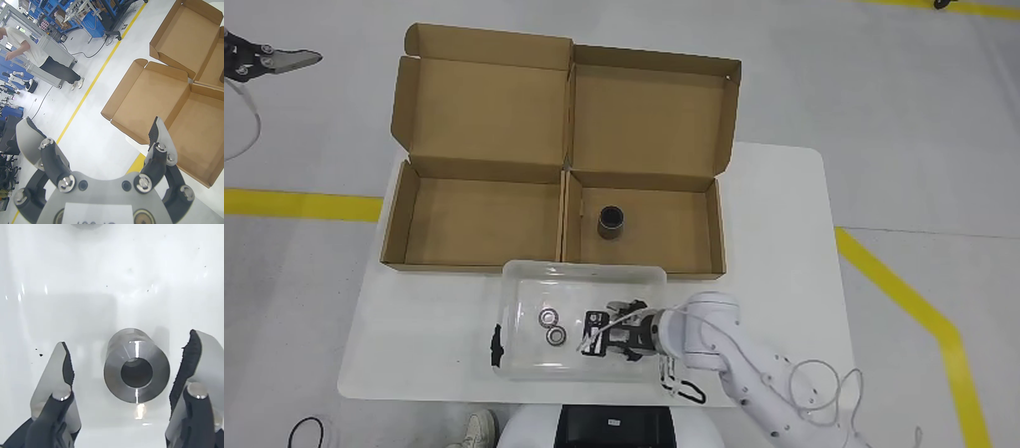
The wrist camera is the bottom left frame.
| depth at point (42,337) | 15.7 cm |
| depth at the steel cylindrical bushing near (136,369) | 11.1 cm |
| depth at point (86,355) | 15.9 cm |
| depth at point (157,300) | 14.9 cm |
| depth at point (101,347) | 15.7 cm |
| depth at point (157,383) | 11.0 cm |
